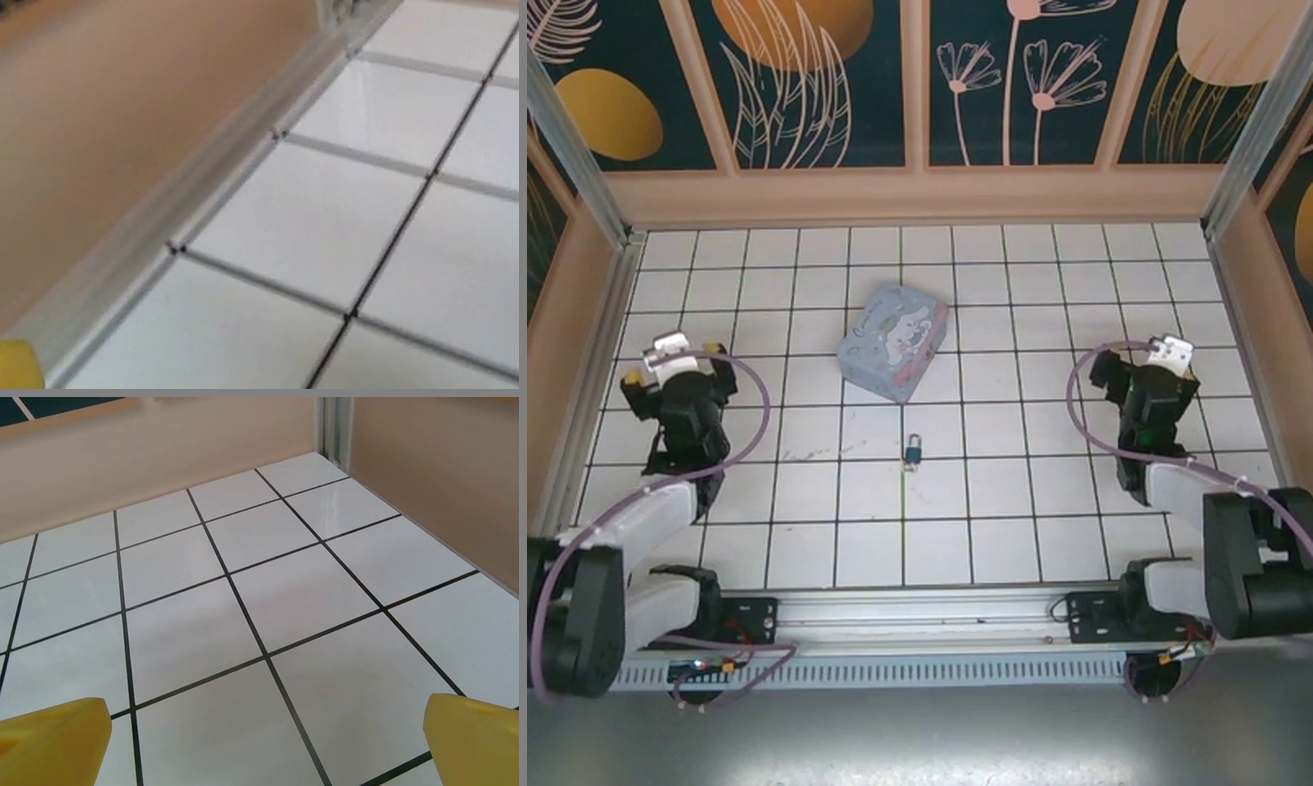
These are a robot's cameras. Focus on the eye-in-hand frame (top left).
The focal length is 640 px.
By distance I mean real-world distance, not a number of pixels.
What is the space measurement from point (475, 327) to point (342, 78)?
21.3 cm

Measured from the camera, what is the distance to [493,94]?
0.381 metres

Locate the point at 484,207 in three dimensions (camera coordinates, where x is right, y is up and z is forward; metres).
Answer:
(0.116, -0.007, 0.317)

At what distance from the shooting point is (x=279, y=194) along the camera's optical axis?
353 mm

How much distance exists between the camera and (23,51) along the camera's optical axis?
331 millimetres

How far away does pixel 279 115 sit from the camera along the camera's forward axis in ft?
1.335

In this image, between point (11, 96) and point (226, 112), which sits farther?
point (226, 112)

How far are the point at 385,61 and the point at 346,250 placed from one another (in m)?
0.173

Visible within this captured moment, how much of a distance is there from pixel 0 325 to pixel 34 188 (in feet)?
0.226

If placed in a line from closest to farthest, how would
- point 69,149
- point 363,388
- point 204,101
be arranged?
point 363,388 < point 69,149 < point 204,101

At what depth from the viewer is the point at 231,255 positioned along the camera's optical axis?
32.7 cm

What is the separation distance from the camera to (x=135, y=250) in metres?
0.344

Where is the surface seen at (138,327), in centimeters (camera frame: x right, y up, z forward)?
(-5.4, -6.0, 30.7)

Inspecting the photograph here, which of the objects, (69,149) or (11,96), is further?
(69,149)

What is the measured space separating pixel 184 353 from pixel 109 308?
0.163ft

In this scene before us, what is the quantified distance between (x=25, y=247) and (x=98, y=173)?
56 mm

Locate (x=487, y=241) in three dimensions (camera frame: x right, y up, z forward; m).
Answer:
(0.111, -0.023, 0.301)

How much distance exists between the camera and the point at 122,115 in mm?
383

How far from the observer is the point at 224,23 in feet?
1.465

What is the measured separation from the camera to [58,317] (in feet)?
1.052

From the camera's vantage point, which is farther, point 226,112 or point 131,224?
point 226,112

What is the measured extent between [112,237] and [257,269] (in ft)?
0.284

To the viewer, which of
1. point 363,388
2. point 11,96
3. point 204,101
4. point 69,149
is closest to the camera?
point 363,388
